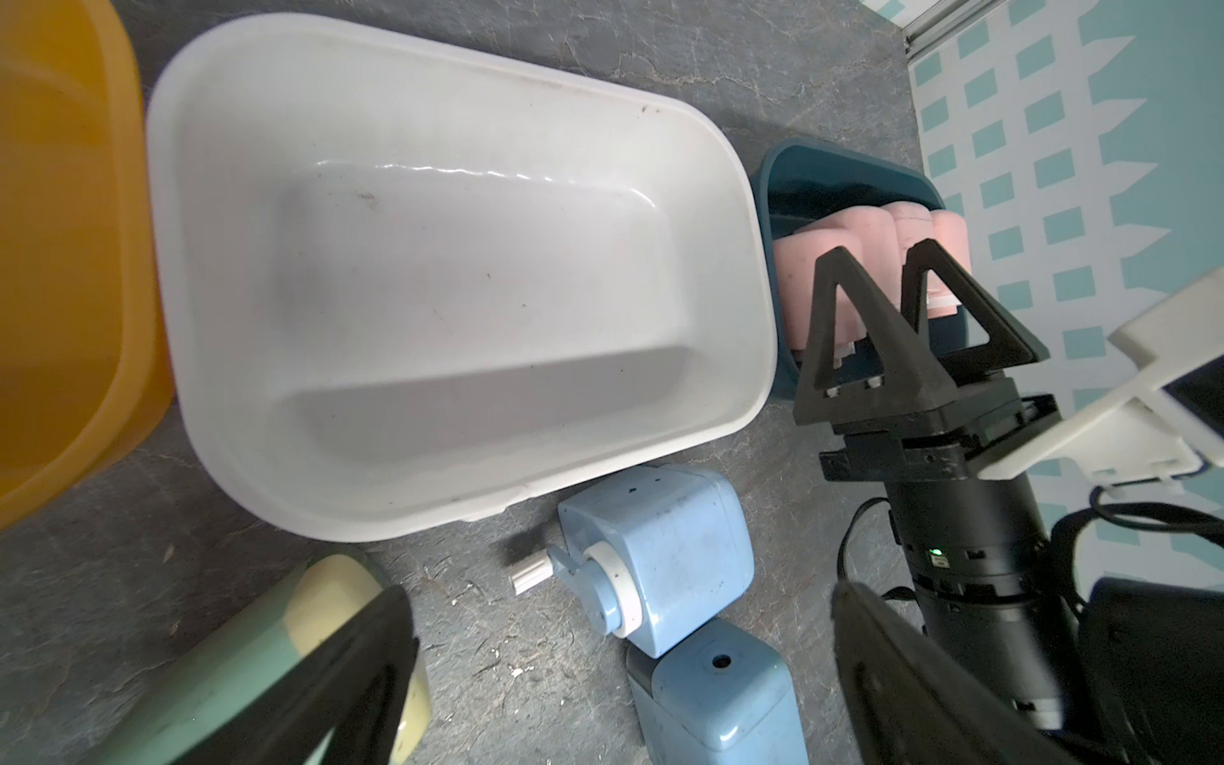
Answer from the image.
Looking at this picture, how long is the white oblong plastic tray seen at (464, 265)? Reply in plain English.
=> Around 24.6 centimeters, longest side.
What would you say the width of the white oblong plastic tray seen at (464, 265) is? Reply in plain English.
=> I'd estimate 16.4 centimeters.
